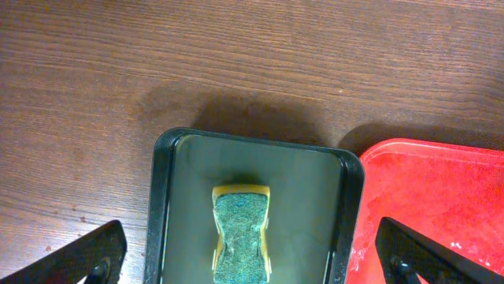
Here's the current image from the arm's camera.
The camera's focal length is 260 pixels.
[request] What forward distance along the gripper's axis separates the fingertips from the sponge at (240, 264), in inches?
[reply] Approx. 3.8 in
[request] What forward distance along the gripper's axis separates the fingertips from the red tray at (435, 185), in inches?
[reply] Approx. 5.8 in
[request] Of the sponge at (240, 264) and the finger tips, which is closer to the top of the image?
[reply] The finger tips
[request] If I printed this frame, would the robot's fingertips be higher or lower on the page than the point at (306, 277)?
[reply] Higher
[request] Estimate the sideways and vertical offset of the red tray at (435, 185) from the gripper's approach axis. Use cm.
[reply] Right: 19.0 cm / down: 8.4 cm
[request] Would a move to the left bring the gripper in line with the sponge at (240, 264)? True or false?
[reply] True
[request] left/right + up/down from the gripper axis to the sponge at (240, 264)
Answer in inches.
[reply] Left: 0.4 in / down: 5.5 in
